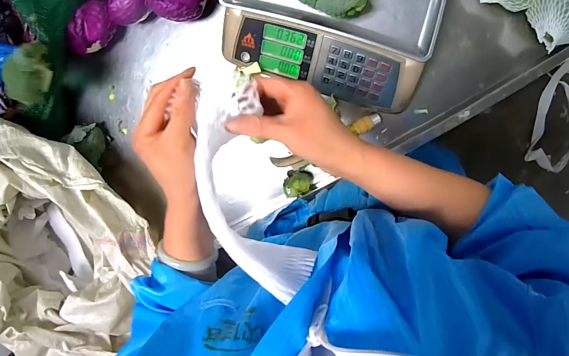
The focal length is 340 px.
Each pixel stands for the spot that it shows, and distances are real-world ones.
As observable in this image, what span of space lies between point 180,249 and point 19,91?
0.449m

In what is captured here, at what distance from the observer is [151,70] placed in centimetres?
64.1

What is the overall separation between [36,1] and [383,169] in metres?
0.682

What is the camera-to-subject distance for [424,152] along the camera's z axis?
25.90 inches

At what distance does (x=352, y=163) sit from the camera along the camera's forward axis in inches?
12.41

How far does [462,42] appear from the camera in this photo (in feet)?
1.696

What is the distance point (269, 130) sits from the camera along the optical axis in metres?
0.305

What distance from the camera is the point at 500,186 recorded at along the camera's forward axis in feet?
1.010

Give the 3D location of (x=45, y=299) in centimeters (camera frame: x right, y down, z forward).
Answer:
(-55.5, 29.2, 60.9)

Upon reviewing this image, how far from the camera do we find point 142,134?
0.305 meters

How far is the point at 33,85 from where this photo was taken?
1.565 feet

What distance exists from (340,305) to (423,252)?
0.088 meters

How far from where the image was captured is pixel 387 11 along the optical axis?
44.7 centimetres

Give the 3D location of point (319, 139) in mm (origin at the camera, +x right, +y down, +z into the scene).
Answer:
(32, -35, 309)

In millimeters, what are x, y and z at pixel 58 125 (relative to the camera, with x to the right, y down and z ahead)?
(-548, -118, 681)
